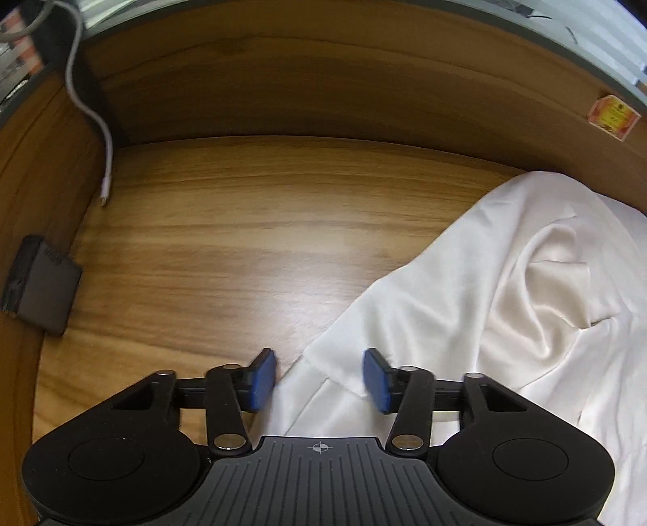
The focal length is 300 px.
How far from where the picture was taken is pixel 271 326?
0.155 meters

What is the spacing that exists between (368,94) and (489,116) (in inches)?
3.69

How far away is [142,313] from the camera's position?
0.154m

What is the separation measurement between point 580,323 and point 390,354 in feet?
0.418

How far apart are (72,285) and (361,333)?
0.186 m

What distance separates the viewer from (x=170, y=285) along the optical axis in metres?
0.162

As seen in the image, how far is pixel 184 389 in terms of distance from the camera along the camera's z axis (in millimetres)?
87

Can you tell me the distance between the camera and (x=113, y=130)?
0.200m

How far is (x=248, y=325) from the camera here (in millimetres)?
155

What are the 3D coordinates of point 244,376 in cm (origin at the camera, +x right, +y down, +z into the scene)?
(-2.7, 3.4, 10.1)

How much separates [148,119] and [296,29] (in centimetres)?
14.6

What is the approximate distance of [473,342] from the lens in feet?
0.452

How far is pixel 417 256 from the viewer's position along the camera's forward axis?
0.565 ft

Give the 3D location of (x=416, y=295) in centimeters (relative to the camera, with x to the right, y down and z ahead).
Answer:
(4.9, 0.8, 15.3)

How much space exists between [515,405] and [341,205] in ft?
0.490

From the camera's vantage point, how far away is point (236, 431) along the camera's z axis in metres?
0.064

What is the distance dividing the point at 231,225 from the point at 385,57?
0.483ft

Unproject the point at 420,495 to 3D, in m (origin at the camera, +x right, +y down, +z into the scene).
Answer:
(0.018, 0.040, 0.043)

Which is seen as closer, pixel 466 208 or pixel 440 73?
pixel 440 73

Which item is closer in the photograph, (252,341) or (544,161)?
(252,341)

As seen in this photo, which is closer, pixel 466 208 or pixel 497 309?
pixel 497 309
